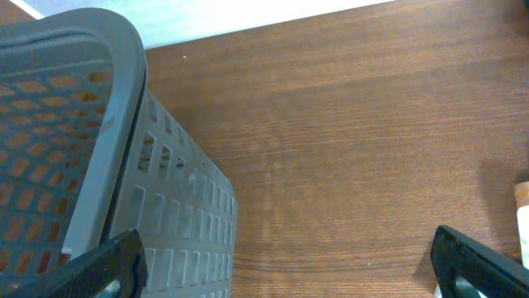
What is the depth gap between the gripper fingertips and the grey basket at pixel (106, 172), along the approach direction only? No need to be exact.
2 in
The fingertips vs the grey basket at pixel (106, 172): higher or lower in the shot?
lower
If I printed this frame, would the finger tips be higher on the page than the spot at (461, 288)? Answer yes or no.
yes
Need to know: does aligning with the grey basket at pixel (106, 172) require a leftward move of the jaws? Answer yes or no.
yes
